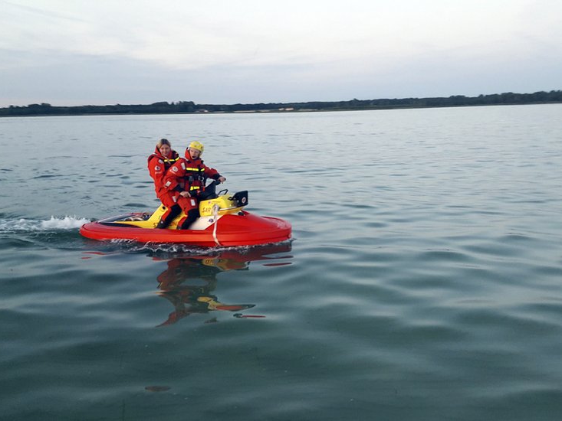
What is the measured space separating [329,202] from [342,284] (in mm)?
6930

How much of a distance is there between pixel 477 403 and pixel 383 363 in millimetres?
976

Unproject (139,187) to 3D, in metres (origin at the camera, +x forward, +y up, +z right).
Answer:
(18.62, 0.74, -4.46)

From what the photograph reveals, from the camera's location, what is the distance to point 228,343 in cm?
603

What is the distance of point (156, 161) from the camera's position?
1059cm

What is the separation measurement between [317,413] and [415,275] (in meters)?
3.97

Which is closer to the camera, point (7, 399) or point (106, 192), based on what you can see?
point (7, 399)

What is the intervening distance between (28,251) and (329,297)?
19.0 ft

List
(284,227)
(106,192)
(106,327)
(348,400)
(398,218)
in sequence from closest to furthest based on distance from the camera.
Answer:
(348,400)
(106,327)
(284,227)
(398,218)
(106,192)

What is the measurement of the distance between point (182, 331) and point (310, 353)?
1518mm

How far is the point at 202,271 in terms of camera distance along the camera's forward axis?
8.83m

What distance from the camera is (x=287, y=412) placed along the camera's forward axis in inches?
183

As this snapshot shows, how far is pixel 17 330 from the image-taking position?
6.55 meters

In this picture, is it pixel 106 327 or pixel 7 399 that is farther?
pixel 106 327

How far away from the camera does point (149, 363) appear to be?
18.3 feet

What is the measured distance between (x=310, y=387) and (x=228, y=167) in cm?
1951

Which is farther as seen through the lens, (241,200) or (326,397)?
(241,200)

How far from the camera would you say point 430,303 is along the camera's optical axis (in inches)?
277

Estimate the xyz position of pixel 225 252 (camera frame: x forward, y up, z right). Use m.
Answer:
(9.93, -0.71, -0.95)

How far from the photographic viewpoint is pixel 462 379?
16.7ft

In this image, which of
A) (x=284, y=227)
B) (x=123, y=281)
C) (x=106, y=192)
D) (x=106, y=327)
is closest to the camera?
(x=106, y=327)

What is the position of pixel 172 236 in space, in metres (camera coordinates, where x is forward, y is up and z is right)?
(10.44, -0.46, -1.92)

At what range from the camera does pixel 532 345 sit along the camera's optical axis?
5763 millimetres
